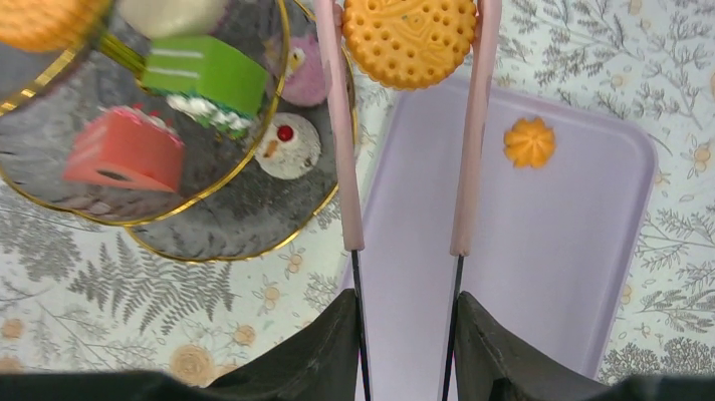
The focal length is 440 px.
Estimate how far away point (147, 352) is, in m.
0.384
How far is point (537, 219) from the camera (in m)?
0.364
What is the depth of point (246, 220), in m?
0.383
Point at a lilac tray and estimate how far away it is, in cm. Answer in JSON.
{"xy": [560, 211], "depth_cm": 36.2}
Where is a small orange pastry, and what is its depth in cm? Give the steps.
Pixel: (528, 139)
Opposite edges: (504, 142), (554, 142)
Apparent span = 554 - 504 = 50 px
Physical span: about 4.1 cm
Depth = focal length * physical span / apparent span = 440 * 4.1 / 50 = 36.1 cm
